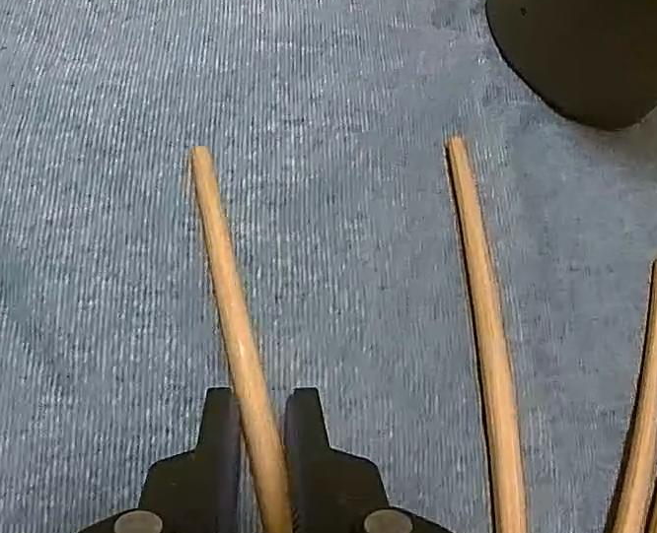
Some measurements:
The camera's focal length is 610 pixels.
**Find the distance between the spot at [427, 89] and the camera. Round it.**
18cm.

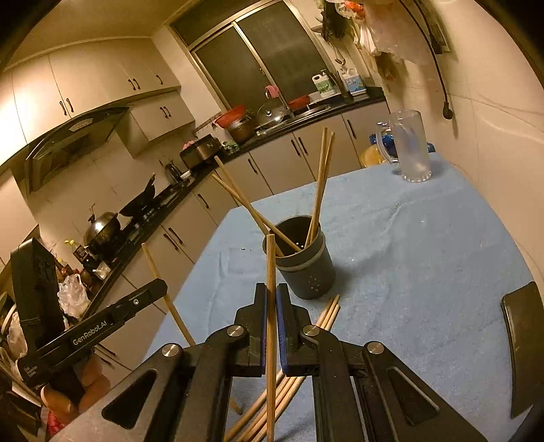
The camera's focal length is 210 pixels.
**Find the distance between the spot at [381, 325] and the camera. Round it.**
22cm.

